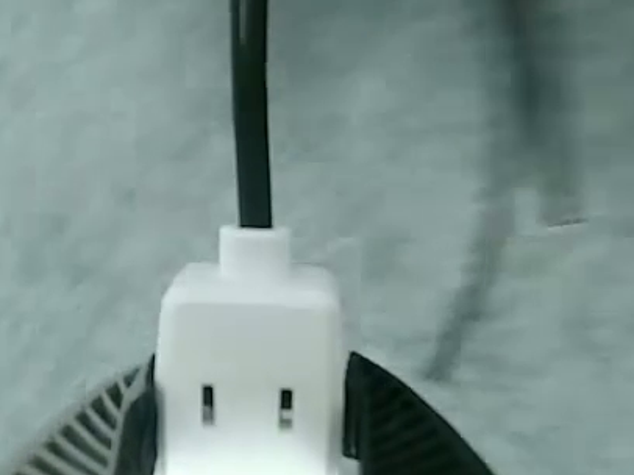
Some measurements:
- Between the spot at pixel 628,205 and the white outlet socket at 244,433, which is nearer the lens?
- the white outlet socket at 244,433
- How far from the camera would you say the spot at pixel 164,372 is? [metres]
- 0.112 m
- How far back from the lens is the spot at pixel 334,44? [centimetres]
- 23.3 cm
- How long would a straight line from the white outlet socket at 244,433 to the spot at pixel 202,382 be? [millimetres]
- 11 mm
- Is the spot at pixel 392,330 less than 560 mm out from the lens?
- yes
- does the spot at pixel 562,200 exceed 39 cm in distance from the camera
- no
